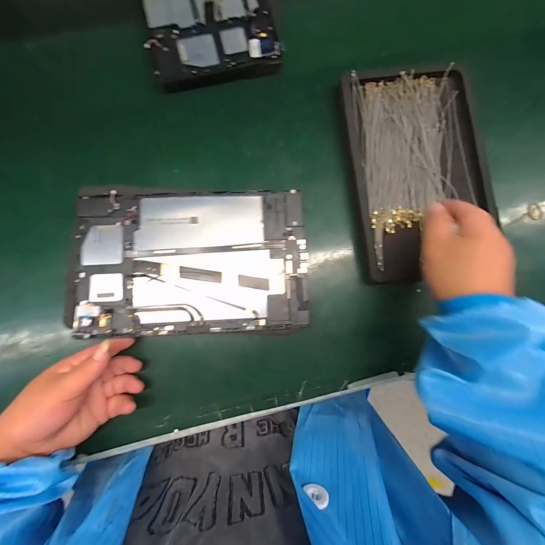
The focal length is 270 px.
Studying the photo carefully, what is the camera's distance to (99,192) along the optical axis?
0.290 meters

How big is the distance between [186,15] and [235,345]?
390 millimetres

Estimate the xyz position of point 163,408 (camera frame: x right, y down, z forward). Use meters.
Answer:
(-0.120, 0.149, 0.296)

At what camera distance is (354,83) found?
0.316 m

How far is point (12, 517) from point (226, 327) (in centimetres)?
22.3

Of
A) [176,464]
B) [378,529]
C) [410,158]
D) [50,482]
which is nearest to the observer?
[378,529]

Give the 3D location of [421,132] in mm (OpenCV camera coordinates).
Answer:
(175, -165, 316)

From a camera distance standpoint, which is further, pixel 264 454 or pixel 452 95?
pixel 452 95

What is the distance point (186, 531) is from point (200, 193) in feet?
0.972

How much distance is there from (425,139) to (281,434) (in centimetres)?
37.6

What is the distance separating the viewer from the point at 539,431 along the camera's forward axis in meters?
0.160

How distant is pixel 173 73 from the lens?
1.012ft

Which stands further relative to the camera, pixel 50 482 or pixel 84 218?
pixel 84 218

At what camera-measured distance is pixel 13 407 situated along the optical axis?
237 mm

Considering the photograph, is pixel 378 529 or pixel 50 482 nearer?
pixel 378 529

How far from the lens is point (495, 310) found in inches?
7.31

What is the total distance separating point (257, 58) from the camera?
1.038ft

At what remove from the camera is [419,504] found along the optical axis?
0.195 m

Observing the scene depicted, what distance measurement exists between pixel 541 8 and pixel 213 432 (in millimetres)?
711

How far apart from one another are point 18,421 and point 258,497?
8.51 inches

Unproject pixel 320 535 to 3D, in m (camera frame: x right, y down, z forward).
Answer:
(0.030, 0.164, 0.167)

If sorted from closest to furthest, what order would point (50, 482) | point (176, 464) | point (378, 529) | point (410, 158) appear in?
1. point (378, 529)
2. point (50, 482)
3. point (176, 464)
4. point (410, 158)

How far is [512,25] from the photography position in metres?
0.377
